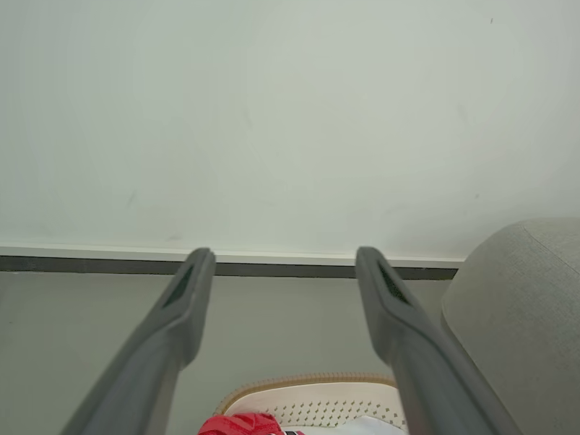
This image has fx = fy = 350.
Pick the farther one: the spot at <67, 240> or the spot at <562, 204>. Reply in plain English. Comparing the spot at <562, 204> and the spot at <67, 240>, the more distant object is the spot at <562, 204>.
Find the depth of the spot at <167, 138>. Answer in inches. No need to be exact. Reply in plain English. The spot at <167, 138> is at a depth of 25 in.
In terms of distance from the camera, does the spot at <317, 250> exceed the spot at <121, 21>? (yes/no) Yes.
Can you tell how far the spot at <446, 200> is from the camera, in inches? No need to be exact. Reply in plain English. From the lens, the spot at <446, 200> is about 33 in away.
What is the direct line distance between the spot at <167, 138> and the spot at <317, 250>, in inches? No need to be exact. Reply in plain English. The actual distance between the spot at <167, 138> and the spot at <317, 250> is close to 16 in.
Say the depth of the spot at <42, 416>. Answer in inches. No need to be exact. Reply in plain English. The range from the camera to the spot at <42, 416> is 19 in.
